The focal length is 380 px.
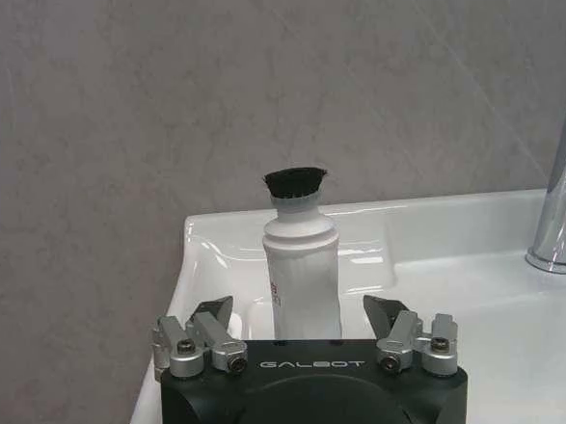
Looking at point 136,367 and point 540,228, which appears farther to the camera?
point 136,367

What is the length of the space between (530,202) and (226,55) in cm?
38.2

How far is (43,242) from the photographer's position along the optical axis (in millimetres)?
405

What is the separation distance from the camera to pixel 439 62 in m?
0.409

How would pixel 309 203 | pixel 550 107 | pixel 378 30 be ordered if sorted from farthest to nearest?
pixel 550 107 > pixel 378 30 > pixel 309 203

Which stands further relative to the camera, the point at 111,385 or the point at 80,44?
the point at 111,385

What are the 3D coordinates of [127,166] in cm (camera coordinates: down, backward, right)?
(-4.8, -39.5, -16.2)

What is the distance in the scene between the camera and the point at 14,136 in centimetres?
37.4

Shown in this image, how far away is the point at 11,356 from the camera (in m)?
0.436

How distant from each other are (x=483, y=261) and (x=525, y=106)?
0.184 m

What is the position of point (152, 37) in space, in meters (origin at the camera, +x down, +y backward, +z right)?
(-0.169, -0.366, -0.126)

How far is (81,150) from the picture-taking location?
385mm

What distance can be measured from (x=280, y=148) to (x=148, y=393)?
0.917ft

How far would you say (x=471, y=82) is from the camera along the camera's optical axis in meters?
0.419

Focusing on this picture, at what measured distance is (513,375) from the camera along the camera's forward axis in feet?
1.160

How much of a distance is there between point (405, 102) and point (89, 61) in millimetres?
325

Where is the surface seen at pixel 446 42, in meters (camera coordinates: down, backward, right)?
(-0.179, -0.404, 0.174)

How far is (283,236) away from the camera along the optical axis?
18.8 cm

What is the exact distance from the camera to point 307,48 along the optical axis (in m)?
0.387

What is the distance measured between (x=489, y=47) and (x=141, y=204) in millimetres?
412

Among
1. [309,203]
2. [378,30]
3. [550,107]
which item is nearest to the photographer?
[309,203]

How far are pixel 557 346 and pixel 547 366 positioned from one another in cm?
2.2

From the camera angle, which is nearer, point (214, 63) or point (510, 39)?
point (214, 63)
